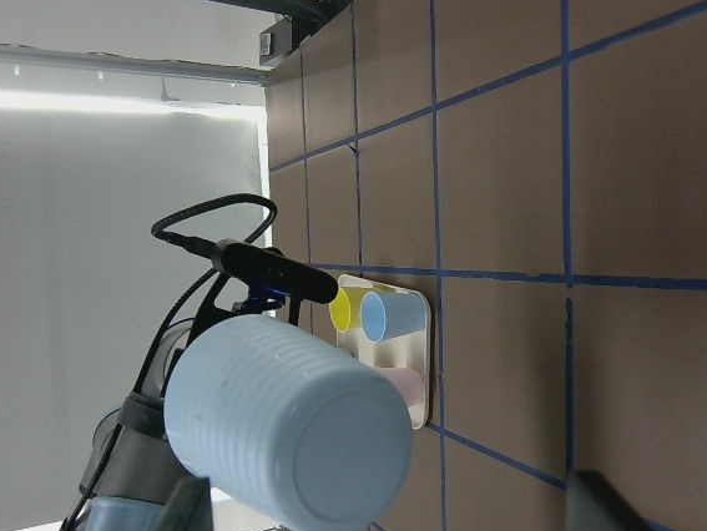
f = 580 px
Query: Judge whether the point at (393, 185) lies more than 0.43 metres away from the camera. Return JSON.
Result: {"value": true}
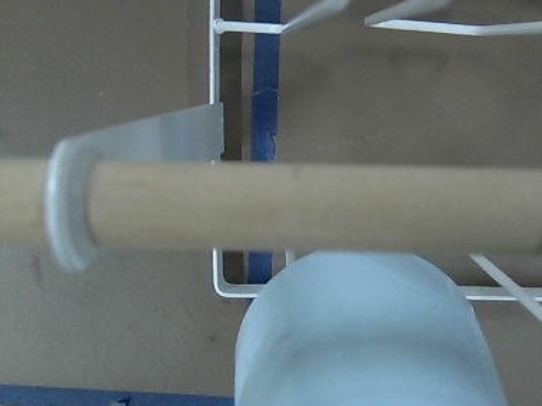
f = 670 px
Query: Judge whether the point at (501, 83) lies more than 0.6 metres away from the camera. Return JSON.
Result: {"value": false}
